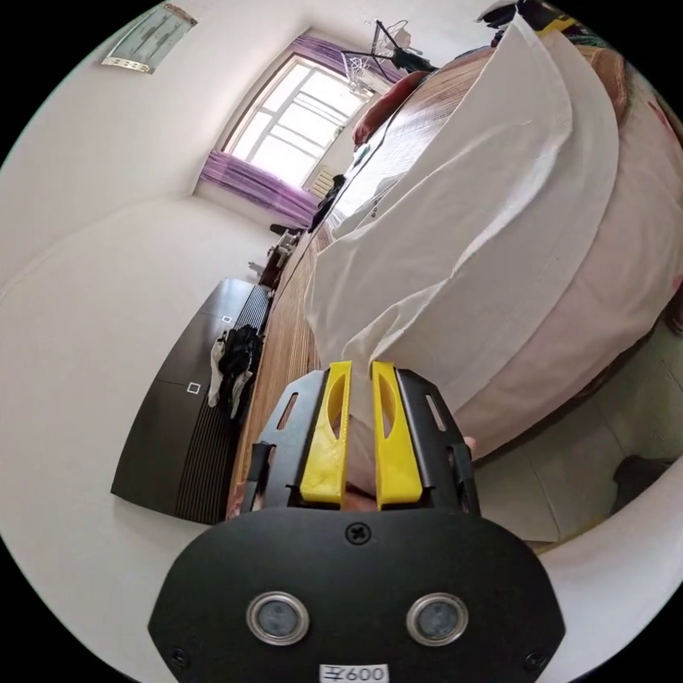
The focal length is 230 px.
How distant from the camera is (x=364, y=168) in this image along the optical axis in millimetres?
851

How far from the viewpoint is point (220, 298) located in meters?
1.99

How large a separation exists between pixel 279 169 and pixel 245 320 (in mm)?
3337

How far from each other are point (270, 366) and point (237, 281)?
1.94 meters

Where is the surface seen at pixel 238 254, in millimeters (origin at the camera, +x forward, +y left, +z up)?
(2882, 1435, 1222)

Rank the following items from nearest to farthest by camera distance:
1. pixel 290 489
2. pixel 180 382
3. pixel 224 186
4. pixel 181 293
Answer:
1. pixel 290 489
2. pixel 180 382
3. pixel 181 293
4. pixel 224 186

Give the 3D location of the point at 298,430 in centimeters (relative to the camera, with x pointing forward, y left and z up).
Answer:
(8.0, 1.7, -3.3)

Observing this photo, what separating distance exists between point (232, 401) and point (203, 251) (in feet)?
7.66

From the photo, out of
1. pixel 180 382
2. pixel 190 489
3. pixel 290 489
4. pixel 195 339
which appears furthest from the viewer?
pixel 195 339

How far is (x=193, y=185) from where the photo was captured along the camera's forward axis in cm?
321.6

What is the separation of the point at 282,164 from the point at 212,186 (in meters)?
1.40

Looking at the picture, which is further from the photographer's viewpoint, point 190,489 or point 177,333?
point 177,333

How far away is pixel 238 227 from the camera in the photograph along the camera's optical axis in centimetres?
343.9

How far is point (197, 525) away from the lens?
0.73 m

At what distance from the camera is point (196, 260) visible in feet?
7.55

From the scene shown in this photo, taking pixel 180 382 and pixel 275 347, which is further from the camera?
pixel 180 382

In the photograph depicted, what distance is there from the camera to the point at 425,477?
2.40 inches

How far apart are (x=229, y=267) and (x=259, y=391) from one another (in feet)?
7.65

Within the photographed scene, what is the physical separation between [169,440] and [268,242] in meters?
3.50

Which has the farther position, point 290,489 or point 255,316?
point 255,316

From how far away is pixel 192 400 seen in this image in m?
1.20

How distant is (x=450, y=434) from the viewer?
0.245ft

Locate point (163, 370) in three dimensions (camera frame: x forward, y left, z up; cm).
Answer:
(125.1, 120.6, -16.8)
